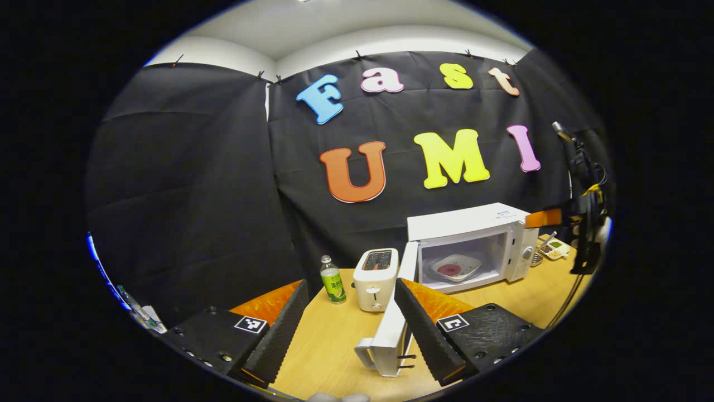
Query: Give the depth of the spot at [316, 307] relative to the camera.
Result: 471 millimeters
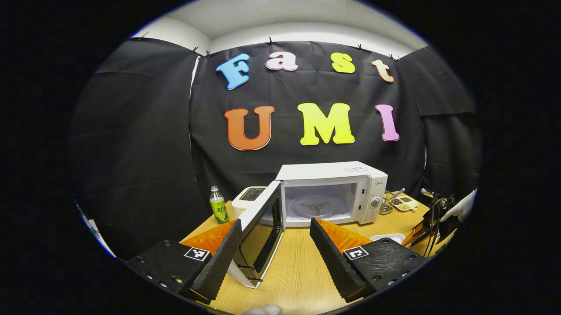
Query: Give the depth of the white microwave oven at [333, 192] relative to the camera.
Result: 595 millimeters
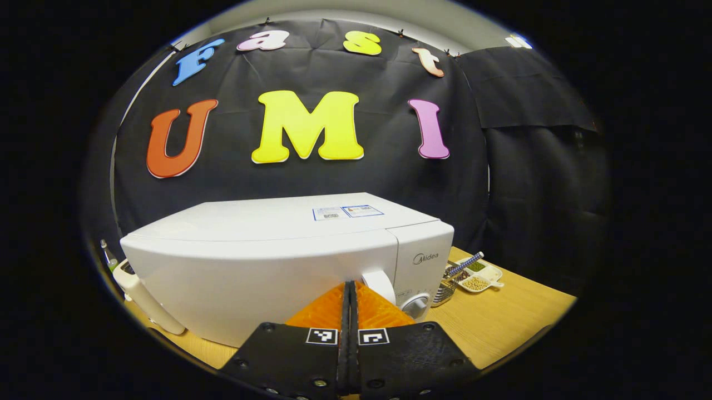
Query: Give the depth of the spot at [420, 120] relative to the camera.
Result: 582 millimeters
